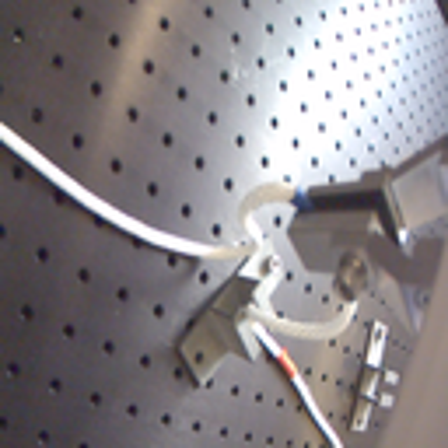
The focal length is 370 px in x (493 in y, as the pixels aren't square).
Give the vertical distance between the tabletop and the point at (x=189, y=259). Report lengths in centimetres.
approx. 0.0 centimetres
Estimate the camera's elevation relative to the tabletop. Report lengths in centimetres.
approx. 19.8 centimetres
